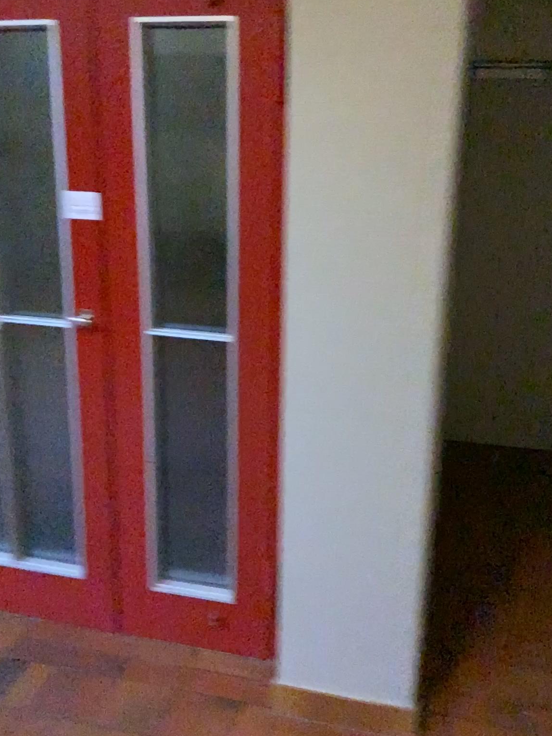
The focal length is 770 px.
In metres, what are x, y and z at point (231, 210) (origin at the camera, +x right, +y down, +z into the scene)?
(-0.13, -0.45, 2.16)

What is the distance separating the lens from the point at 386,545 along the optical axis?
2.11 metres

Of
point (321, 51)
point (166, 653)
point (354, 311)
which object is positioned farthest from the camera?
point (166, 653)

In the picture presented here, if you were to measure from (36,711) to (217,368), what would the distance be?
1126mm

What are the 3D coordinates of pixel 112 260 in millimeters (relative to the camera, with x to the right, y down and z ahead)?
(-488, -320, 2295)

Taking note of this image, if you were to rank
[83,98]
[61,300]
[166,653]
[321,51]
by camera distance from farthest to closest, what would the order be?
[166,653], [61,300], [83,98], [321,51]

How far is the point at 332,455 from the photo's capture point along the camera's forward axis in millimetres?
2071

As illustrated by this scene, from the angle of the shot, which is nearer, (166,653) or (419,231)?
(419,231)

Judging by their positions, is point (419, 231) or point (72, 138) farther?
point (72, 138)

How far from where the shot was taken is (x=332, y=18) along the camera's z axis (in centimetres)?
176

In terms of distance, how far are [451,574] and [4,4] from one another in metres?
2.51

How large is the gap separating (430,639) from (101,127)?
1958 millimetres

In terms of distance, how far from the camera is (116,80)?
2138 mm

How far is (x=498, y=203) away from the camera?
401cm

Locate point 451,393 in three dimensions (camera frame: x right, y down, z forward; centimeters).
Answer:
(100, 15, 434)

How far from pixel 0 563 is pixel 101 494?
51cm

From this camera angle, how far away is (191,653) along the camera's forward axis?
2.55m

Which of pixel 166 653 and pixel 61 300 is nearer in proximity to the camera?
pixel 61 300

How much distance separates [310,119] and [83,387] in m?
1.13

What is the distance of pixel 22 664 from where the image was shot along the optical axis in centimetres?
249

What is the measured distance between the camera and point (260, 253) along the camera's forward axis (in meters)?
2.08

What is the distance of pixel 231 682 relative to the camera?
94.7 inches

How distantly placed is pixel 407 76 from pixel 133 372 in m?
1.19
